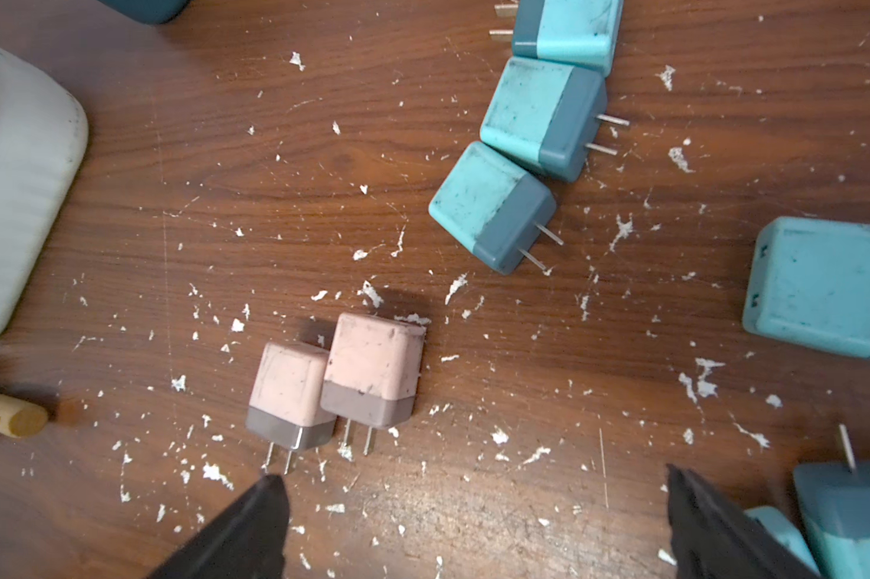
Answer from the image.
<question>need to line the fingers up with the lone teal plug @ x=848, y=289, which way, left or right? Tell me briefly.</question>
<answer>I'd say right.</answer>
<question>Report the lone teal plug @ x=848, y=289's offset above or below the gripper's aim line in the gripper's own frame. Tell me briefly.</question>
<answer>You need 2.4cm up.</answer>
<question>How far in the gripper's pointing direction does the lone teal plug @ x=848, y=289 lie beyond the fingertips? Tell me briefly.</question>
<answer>Still 5.5cm.</answer>
